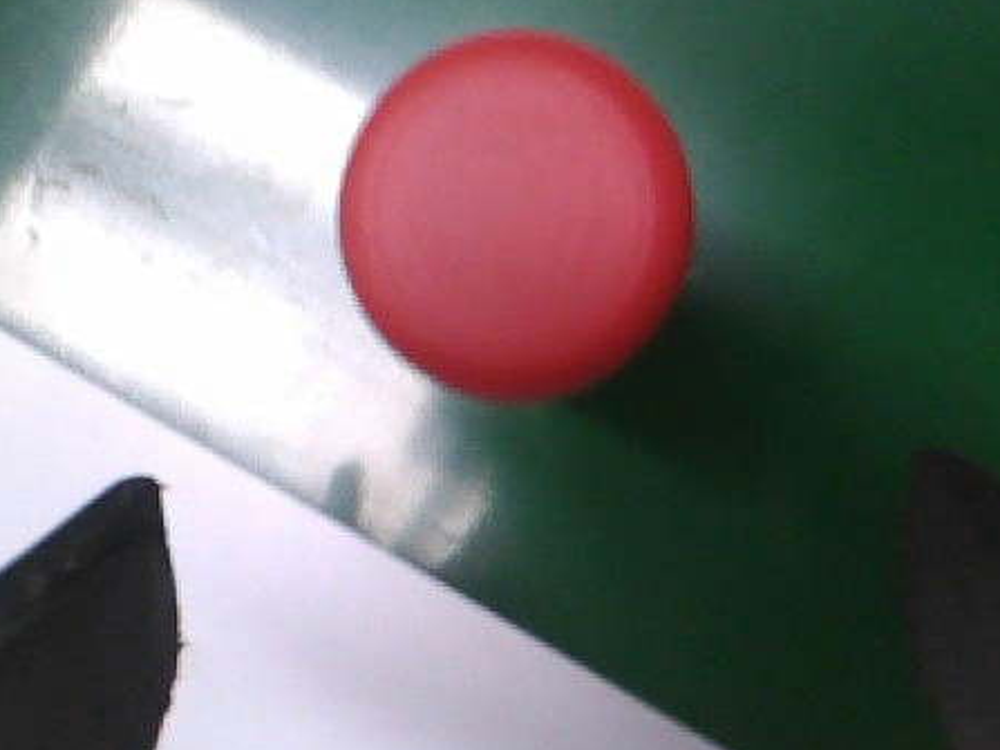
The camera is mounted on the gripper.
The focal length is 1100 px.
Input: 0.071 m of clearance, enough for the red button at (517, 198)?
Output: Yes.
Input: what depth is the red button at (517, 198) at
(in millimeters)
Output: I'd say 98 mm.
